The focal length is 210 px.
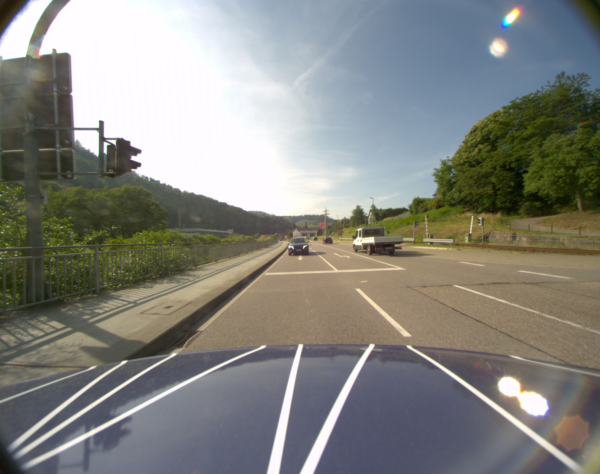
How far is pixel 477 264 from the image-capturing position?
10.4 m

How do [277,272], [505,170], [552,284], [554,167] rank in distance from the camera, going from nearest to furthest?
[552,284]
[277,272]
[554,167]
[505,170]

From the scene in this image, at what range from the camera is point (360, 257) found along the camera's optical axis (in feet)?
51.7

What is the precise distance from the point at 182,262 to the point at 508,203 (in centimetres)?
4077

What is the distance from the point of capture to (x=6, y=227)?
17.7 ft

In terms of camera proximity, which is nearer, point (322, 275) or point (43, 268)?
point (43, 268)

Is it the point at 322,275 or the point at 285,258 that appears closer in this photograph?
the point at 322,275

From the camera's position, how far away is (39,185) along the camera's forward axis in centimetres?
428

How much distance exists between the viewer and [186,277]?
26.8 ft

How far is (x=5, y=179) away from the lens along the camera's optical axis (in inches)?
171

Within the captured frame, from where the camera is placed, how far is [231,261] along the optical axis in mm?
14036

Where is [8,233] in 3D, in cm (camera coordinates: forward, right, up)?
(526, -730, 15)

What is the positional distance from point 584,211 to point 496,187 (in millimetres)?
9869

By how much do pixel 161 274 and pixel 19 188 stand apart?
410 cm

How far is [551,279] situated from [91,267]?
14148mm

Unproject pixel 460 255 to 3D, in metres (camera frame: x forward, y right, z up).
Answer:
(14.09, 10.69, -1.07)

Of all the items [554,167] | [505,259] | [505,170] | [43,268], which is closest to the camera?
[43,268]

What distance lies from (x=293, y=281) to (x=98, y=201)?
9481 cm

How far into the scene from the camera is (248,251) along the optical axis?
20177mm

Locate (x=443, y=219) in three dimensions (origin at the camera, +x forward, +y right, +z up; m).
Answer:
(39.25, 26.53, 3.59)

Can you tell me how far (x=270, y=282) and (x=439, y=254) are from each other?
13619 millimetres

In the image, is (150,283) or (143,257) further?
(150,283)

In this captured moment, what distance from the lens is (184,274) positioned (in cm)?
903
